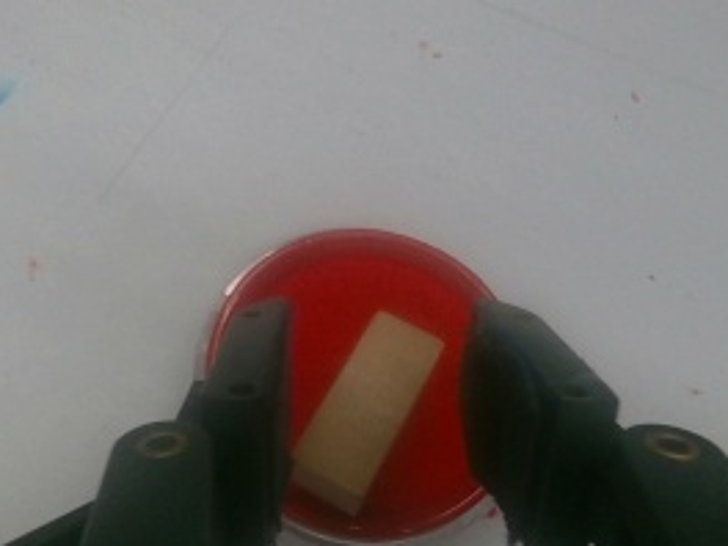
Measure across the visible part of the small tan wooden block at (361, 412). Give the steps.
Physical size ~ 4.0 cm
Edges: (318, 495), (409, 324)
Size in the image = sqrt((409 - 318)**2 + (495 - 324)**2) = 194 px
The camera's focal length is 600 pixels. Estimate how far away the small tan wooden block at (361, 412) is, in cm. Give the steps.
Depth = focal length * physical size / size in the image = 600 * 4.0 / 194 = 12.4 cm
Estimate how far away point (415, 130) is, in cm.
18.9
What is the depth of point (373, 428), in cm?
12.1
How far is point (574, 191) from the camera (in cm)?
18.6
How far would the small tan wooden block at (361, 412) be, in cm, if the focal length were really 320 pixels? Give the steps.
Depth = focal length * physical size / size in the image = 320 * 4.0 / 194 = 6.6 cm
